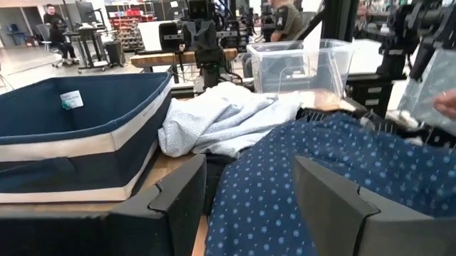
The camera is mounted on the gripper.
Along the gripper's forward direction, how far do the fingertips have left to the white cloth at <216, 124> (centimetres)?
~30.7 cm
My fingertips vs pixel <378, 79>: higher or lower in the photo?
lower
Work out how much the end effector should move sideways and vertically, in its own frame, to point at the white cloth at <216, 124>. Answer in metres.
0.036 m to the left, 0.079 m down
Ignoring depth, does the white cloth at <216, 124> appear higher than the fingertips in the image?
yes
